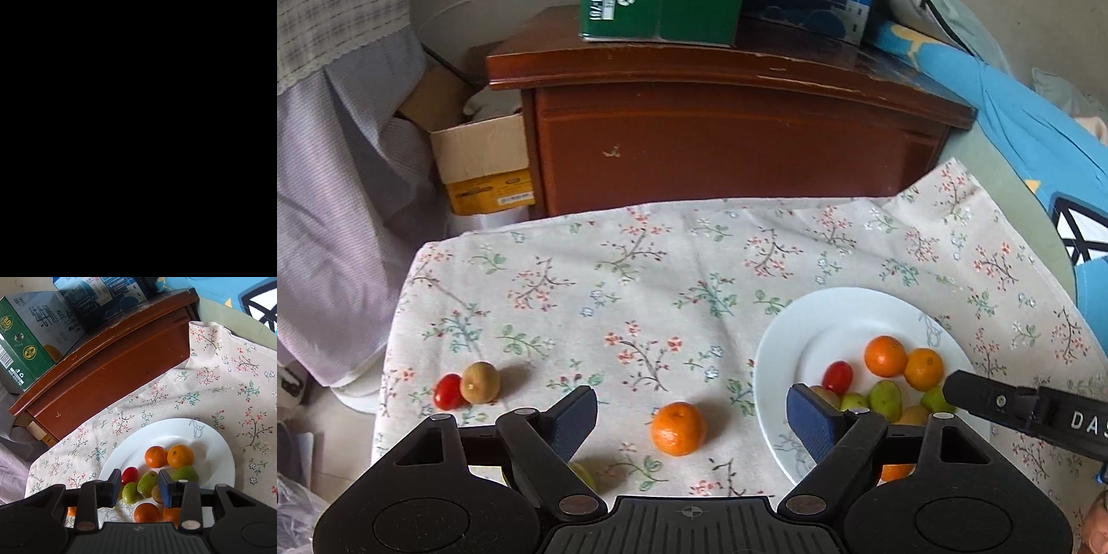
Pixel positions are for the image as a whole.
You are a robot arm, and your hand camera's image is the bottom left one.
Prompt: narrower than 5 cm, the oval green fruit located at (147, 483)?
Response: yes

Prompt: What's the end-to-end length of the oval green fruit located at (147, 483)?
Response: 3 cm

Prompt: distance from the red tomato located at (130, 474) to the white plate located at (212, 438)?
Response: 13 cm

